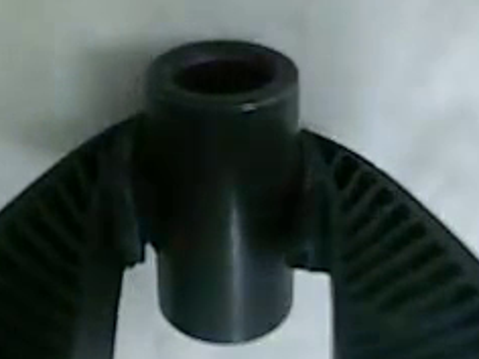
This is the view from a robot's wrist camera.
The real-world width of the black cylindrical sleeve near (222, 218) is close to 2.3 cm.
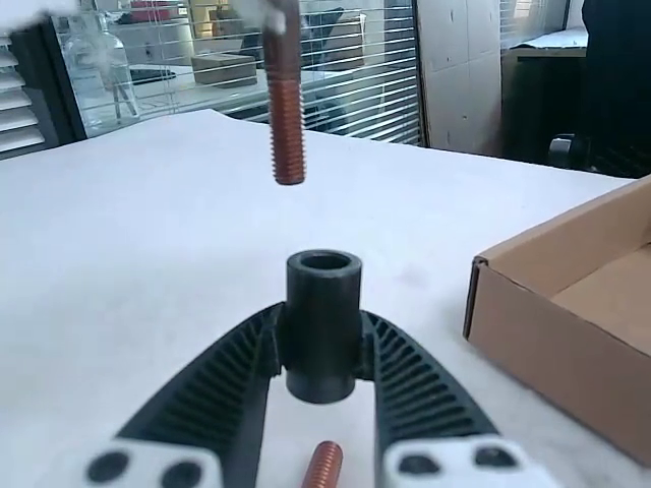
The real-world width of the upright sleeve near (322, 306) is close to 2.1 cm.
